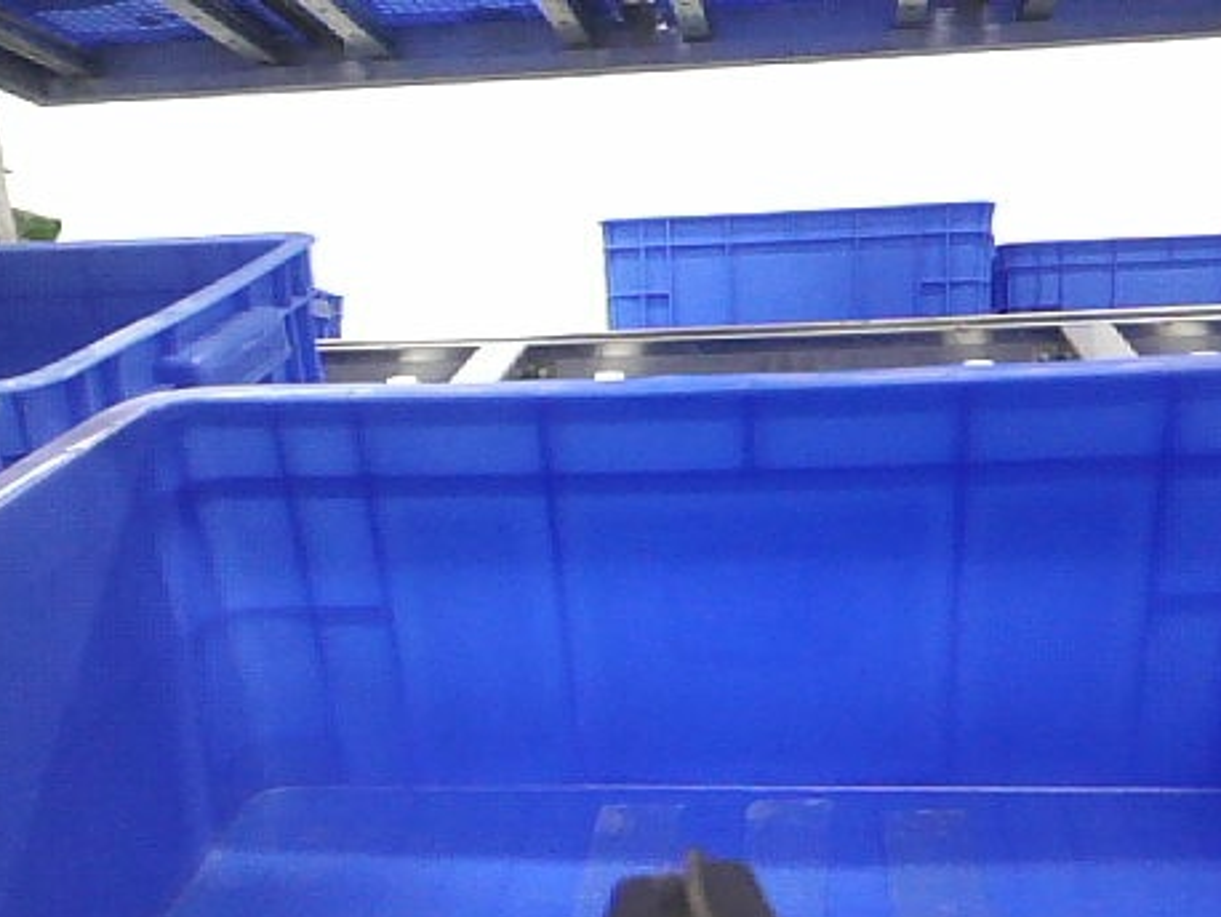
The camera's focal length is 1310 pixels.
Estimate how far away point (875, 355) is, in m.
1.10
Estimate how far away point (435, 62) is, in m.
2.03
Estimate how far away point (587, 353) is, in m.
1.11
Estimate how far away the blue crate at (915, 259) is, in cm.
143.6
